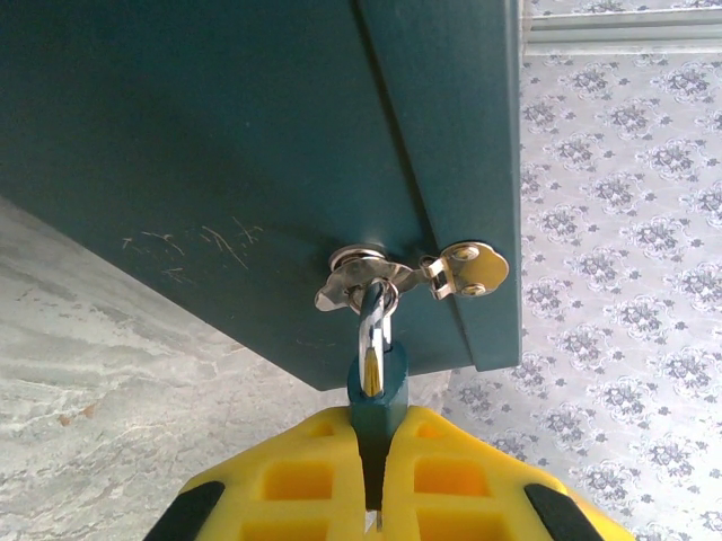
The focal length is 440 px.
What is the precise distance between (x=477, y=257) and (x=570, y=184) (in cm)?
67.6

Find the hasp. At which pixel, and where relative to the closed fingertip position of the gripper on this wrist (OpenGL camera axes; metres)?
(361, 273), offset (-0.002, 0.035, 0.007)

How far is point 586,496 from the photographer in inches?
23.82

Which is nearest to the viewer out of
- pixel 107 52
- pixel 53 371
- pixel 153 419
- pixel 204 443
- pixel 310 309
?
pixel 107 52

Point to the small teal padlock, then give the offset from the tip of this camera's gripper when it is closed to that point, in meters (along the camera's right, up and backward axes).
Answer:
(378, 389), offset (0.001, 0.014, 0.016)

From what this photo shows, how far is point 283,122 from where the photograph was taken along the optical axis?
0.207 feet

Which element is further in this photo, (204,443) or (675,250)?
(675,250)

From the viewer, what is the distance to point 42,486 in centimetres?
13.6

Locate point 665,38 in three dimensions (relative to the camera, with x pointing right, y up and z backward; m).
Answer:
(0.439, 0.342, -0.644)

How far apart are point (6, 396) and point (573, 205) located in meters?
0.703

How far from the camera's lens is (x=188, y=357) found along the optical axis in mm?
180

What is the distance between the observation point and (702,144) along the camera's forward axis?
0.617 metres

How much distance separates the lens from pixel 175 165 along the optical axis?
0.234 feet

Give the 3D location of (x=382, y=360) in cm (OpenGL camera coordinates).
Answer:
(0.3, -1.6, -7.9)

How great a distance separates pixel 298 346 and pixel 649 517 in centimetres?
66.3

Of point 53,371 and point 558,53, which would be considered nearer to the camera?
point 53,371

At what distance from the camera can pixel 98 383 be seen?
0.478ft

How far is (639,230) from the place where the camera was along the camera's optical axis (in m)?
0.632

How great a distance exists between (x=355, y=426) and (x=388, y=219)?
0.123 ft
